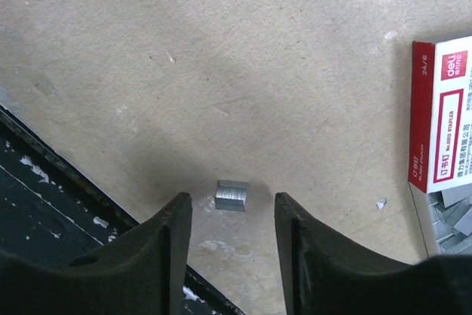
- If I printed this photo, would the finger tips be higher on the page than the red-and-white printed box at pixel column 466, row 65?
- No.
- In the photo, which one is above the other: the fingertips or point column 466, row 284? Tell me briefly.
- In the photo, the fingertips are above point column 466, row 284.
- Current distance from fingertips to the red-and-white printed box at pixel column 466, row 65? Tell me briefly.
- Around 109 mm to the red-and-white printed box.
